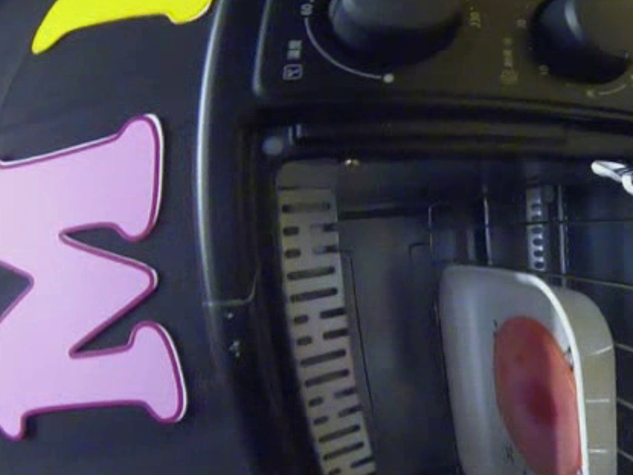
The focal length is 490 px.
- Check: the black toaster oven at x=476, y=31 nearer than 20cm to camera?
- yes
- distance camera the surface at x=354, y=28
- 12cm
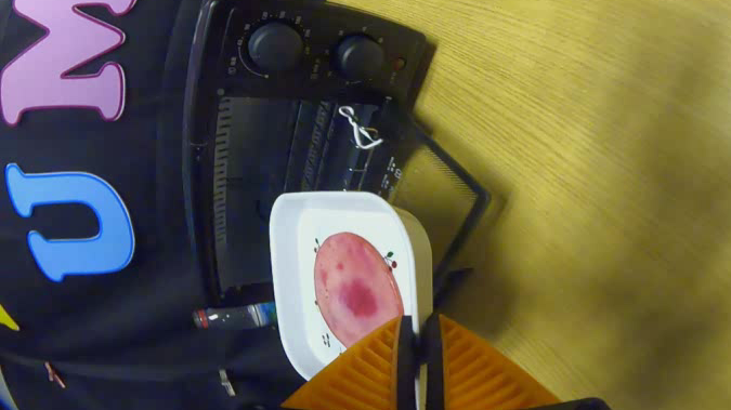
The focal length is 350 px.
- Check: the surface at x=592, y=174 nearer than 11cm to camera?
- no
- distance camera the wooden desk at x=643, y=101
- 14cm
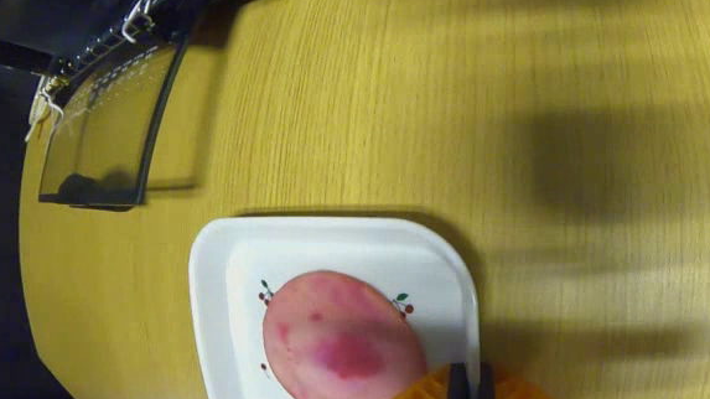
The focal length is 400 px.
- Check: the surface at x=433, y=366 nearer than 34cm to camera?
- yes
- distance camera the white square plate at x=231, y=293
- 20cm
